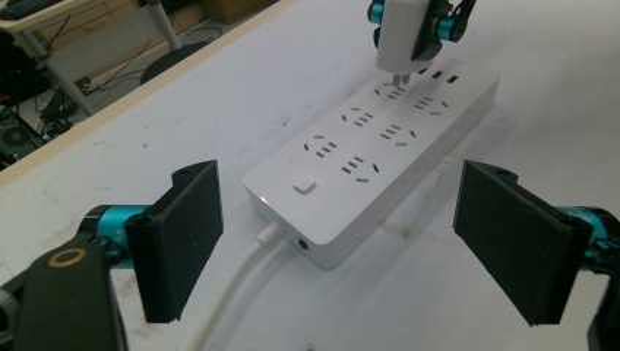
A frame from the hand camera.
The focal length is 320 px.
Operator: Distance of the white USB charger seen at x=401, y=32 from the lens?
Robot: 21.7 cm
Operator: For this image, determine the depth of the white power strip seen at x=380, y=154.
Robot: 21.9 cm
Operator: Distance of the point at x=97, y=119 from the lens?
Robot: 39.8 cm
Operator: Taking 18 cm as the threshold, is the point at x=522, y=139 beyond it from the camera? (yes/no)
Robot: yes
